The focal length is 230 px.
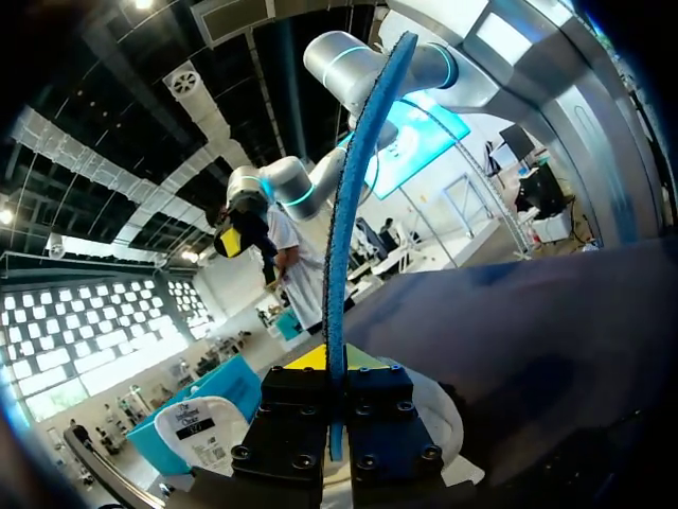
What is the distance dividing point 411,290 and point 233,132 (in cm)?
505.8

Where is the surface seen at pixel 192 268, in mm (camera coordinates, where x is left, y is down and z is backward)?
(5072, 325, -6650)

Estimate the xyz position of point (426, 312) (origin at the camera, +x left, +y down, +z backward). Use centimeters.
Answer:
(-18.2, 10.8, -42.6)

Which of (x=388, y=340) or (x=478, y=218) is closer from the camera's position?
(x=388, y=340)

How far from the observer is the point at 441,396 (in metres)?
0.108

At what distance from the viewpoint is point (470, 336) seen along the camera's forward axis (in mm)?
251

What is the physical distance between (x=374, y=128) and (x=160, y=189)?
220.78 inches

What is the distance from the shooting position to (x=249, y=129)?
4.200 metres

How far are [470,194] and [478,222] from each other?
42.7 cm

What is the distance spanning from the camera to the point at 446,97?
1.328 feet

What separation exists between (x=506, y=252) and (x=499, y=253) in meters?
0.124

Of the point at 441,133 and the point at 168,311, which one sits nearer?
the point at 441,133

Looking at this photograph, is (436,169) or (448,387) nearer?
(448,387)

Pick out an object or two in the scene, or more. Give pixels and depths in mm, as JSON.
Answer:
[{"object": "blue strip", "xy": [342, 265], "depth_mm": 76}]

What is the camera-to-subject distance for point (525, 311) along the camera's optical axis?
0.199 metres

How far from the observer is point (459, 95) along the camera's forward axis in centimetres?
37.3

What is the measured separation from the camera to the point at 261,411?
0.064 m

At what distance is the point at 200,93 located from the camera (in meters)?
2.485
